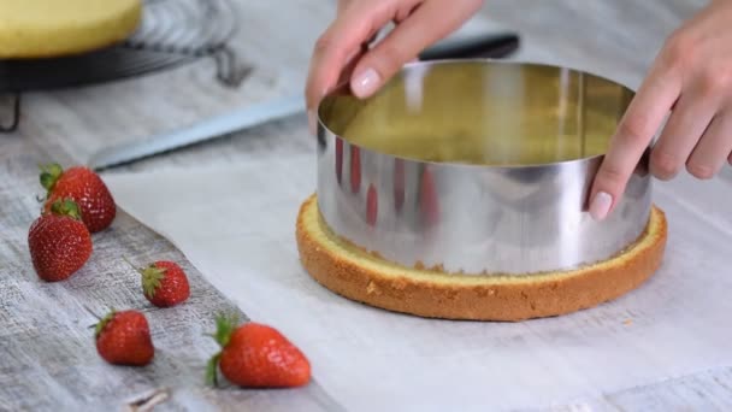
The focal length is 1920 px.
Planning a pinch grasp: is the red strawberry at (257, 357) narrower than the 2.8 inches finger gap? Yes
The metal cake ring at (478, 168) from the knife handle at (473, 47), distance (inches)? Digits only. 15
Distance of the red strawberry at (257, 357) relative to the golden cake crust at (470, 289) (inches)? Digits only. 5
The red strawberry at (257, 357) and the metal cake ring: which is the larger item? metal cake ring
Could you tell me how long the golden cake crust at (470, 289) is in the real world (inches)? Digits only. 7
